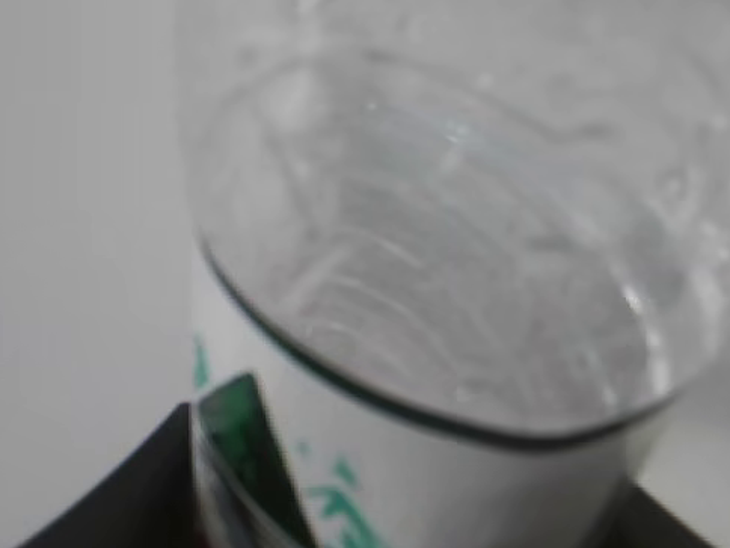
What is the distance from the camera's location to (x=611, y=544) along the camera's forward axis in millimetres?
86

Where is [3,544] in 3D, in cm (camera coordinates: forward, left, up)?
(26.2, 12.5, -9.4)

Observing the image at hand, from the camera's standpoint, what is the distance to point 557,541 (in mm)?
103

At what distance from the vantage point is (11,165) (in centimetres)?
28.0

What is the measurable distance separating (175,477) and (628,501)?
57 mm

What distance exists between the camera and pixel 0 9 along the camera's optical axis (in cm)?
29.2

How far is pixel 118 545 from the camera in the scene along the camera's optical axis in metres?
0.080

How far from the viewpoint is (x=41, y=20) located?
292mm

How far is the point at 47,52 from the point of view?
0.949ft

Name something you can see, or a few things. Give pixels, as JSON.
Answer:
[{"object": "bottle", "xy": [481, 290]}]

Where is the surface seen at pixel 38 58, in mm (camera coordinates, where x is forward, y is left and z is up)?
(289, 127, 84)

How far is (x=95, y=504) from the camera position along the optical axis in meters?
0.088
